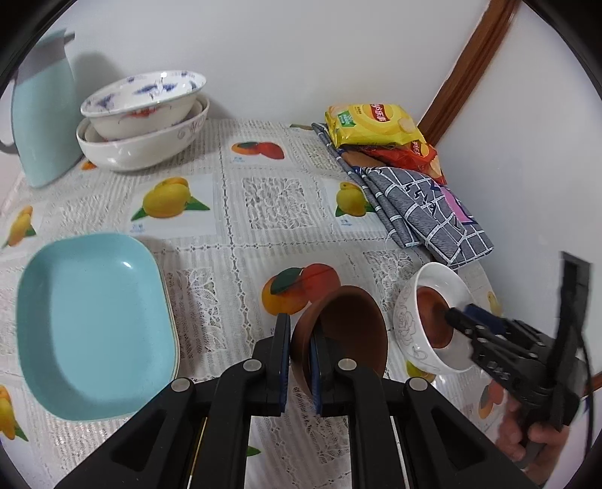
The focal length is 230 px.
I need to know which of pixel 410,355 and pixel 308,217 is farther from the camera.
A. pixel 410,355
B. pixel 308,217
B
Depth of the white bowl seen at 408,324 from the viewer?
A. 185 mm
B. 375 mm
A
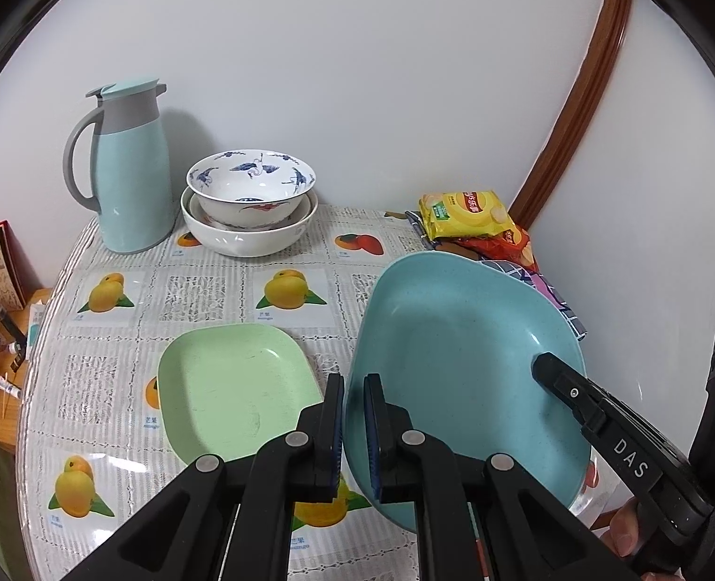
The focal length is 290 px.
I need to know which of the large blue plate seen at 460,359 and the fruit-print tablecloth seen at 207,293 is farther from the camera.
A. the fruit-print tablecloth
B. the large blue plate
A
Depth of pixel 443,264 from the viewer?
A. 163 mm
B. 99 mm
A
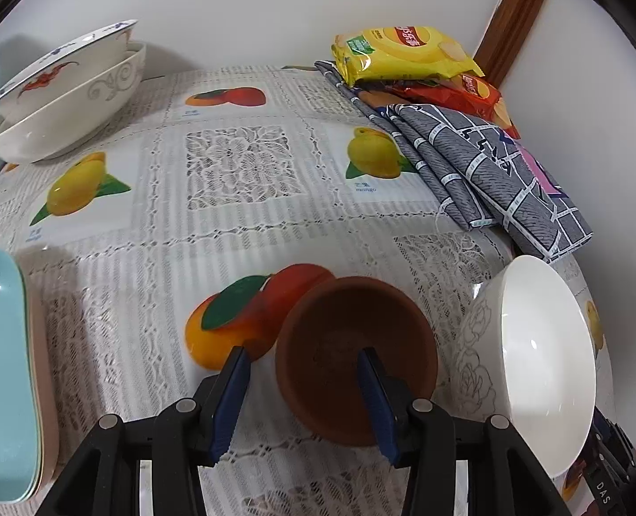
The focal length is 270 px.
I need to know which of pixel 307,348 and pixel 411,195 is farther from the camera.
A. pixel 307,348
B. pixel 411,195
B
Depth of pixel 470,369 from the viewer?
A. 68 mm
B. 99 mm
C. 209 mm
D. 144 mm
B
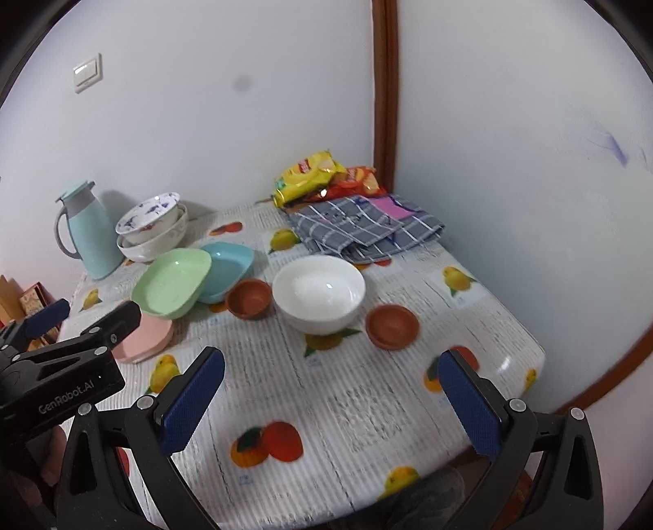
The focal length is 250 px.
I need to know which of the white bowl seen at 318,291 and pixel 404,142 is farther from the camera.
A. pixel 404,142
B. the white bowl seen at 318,291
A
Depth of pixel 421,101 from the viewer?
A. 509 mm
B. 764 mm
A
